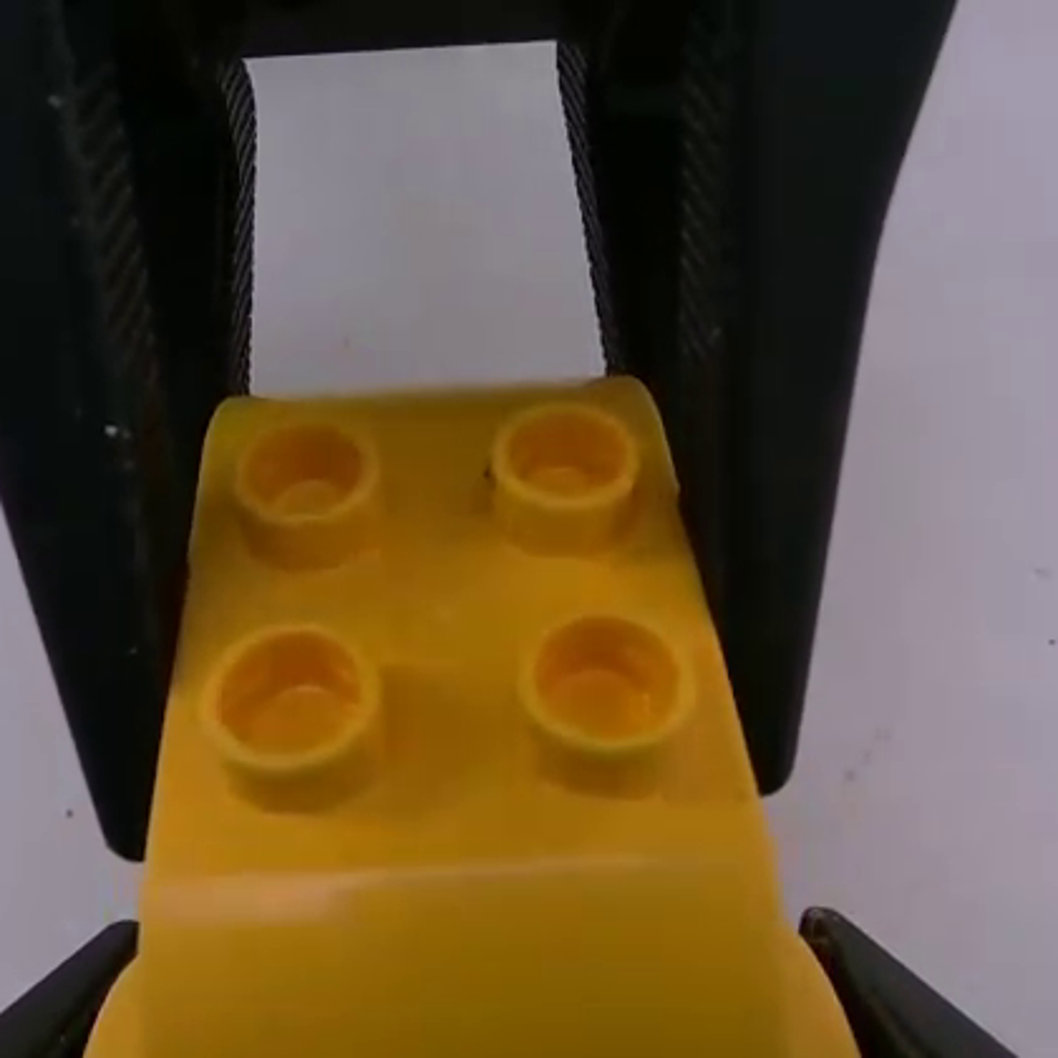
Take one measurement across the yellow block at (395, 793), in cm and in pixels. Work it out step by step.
Physical size: about 3.2 cm
Edge pixels: (157, 796), (754, 790)
Apparent size = sqrt((754 - 157)^2 + (796 - 790)^2) = 597 px
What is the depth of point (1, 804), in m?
0.117
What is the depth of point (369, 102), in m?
0.219
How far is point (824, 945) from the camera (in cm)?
7.9
